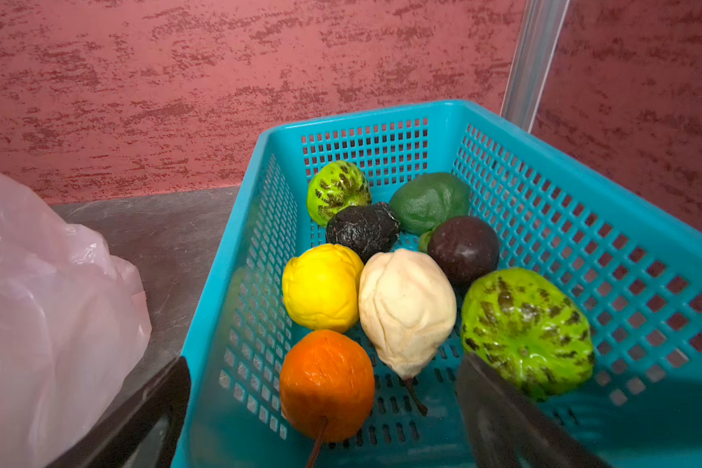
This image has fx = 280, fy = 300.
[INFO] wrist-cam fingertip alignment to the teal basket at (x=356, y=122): 51 mm to the right; 29 mm up
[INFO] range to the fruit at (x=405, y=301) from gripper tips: 104 mm
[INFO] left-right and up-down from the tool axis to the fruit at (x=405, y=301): 58 mm to the right; 41 mm down
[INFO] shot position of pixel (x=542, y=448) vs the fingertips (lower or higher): lower
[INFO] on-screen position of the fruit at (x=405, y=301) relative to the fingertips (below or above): above
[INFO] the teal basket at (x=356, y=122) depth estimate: 353 mm
